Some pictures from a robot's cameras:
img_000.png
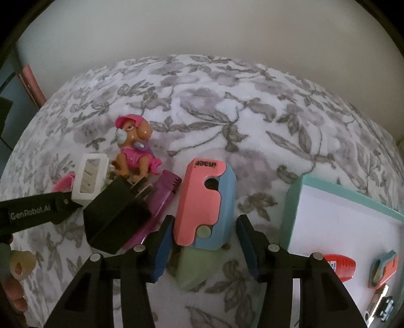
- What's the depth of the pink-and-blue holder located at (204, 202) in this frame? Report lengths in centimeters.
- Roughly 11.1 centimetres
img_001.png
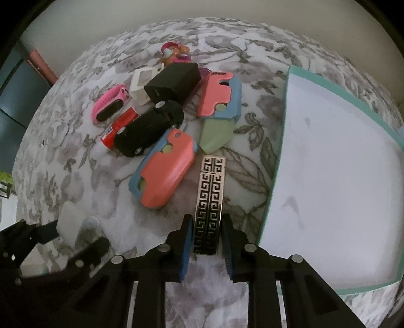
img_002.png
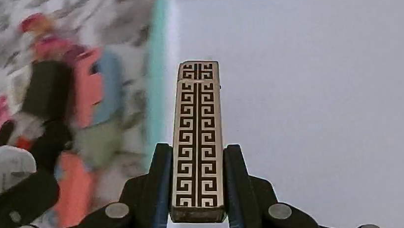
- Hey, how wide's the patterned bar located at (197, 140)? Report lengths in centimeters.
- Roughly 1.8 centimetres
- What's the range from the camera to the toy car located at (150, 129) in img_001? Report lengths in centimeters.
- Roughly 13.7 centimetres
